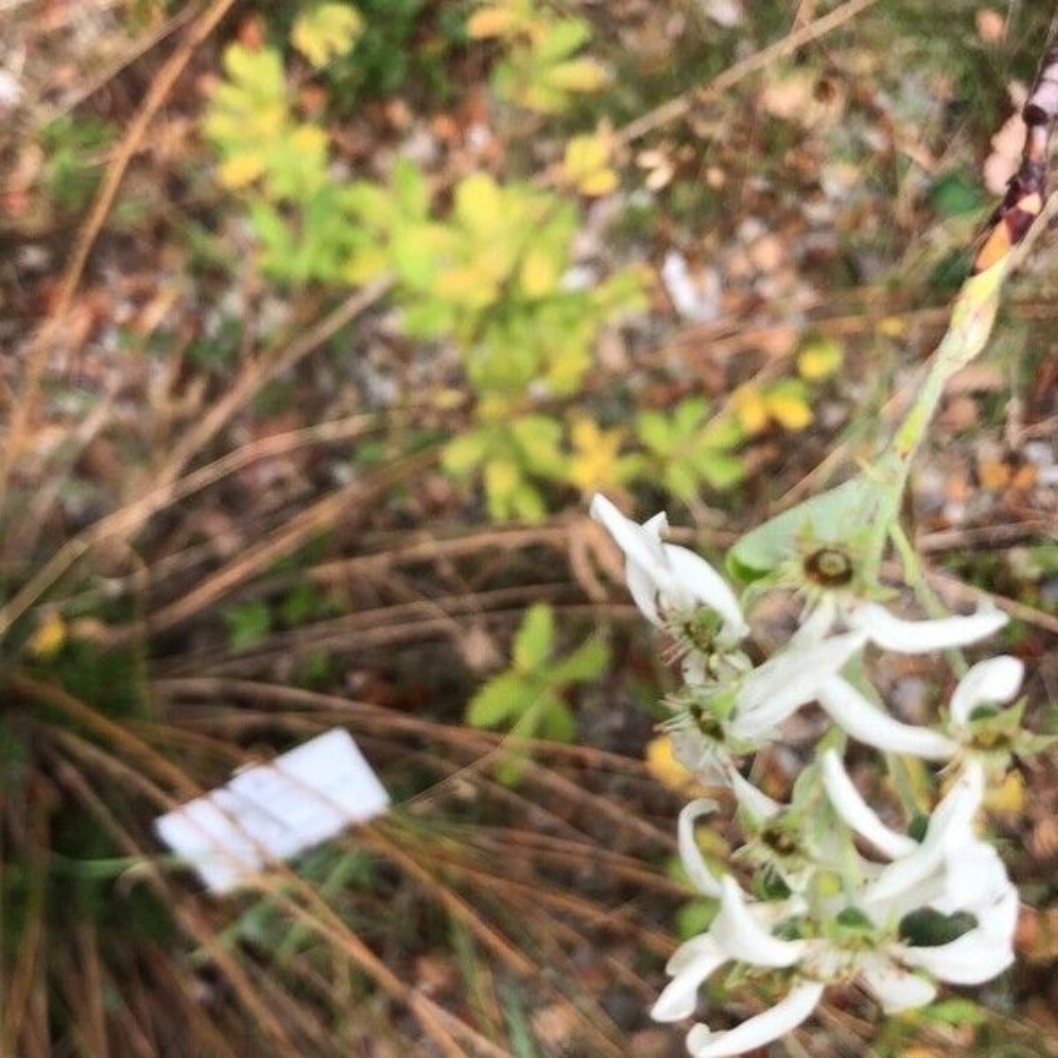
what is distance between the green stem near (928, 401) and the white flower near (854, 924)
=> roughly 56 mm
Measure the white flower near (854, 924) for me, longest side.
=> roughly 40 mm
